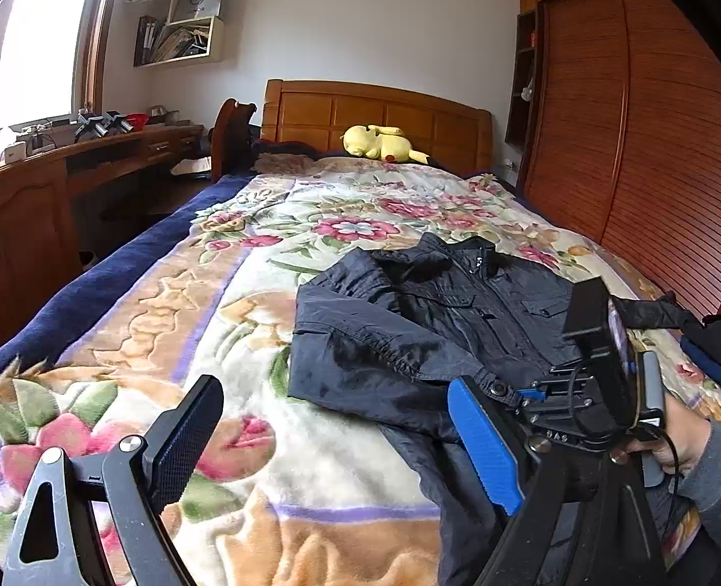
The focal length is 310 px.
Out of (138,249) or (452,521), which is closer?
(452,521)

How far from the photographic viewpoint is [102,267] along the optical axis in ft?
1.30

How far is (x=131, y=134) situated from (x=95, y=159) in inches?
8.34

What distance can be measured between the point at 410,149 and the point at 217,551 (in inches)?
66.41

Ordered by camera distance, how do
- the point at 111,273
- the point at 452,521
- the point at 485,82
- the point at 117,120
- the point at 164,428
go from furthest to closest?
the point at 485,82 → the point at 117,120 → the point at 111,273 → the point at 452,521 → the point at 164,428

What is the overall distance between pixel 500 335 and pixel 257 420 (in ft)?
1.08

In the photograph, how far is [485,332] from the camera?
1.331 feet

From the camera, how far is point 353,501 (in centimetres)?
18.8

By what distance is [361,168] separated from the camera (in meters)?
1.40

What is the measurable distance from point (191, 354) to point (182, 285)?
0.16m

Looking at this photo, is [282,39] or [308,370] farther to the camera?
[282,39]

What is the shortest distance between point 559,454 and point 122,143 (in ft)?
4.78

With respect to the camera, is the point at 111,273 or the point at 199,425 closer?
the point at 199,425

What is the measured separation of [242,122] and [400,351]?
4.158 ft

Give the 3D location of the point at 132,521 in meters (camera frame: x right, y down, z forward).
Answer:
(-0.046, 0.047, 0.038)

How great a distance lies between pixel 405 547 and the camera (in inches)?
5.97

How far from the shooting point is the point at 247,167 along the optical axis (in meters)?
1.22

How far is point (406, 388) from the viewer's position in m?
0.26

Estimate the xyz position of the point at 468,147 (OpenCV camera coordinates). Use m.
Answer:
(0.678, -0.887, 1.696)

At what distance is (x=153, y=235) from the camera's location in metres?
0.53

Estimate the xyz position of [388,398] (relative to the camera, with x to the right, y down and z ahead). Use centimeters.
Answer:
(2.4, 8.7, 25.0)

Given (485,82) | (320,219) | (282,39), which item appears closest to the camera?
(320,219)

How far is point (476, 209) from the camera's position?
1.09m
